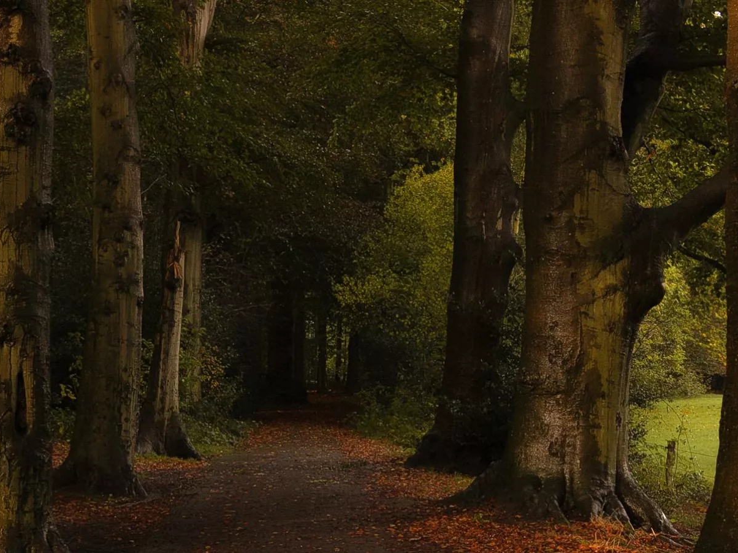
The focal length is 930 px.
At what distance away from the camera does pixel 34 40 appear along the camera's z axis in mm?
6946

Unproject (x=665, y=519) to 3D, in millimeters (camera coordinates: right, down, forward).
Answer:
(2958, 2427, 9426)

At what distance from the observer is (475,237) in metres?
15.0

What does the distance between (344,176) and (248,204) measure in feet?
23.5

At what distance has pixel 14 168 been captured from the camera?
6.82m

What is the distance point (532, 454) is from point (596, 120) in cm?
349

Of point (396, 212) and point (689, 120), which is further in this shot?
point (396, 212)

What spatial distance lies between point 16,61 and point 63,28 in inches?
422

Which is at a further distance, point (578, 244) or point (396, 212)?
point (396, 212)

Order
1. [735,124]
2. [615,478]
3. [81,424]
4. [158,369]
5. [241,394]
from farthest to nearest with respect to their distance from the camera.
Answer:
[241,394] → [158,369] → [81,424] → [615,478] → [735,124]

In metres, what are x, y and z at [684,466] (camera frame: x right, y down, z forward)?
(7.71, 4.67, 23.16)

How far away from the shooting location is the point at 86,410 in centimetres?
1252

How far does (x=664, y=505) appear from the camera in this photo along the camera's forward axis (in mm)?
14177

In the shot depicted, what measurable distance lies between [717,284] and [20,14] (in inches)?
684

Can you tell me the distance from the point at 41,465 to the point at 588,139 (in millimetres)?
6184

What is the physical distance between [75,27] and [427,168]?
76.5ft

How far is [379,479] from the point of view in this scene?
13.8 m

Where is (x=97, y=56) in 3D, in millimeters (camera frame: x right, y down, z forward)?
(-3940, -3191, 13327)

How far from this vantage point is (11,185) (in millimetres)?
6808

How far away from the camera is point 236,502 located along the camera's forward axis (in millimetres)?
11802

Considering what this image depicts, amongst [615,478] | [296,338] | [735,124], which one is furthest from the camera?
[296,338]

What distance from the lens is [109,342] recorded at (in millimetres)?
12671

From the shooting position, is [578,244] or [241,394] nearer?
[578,244]
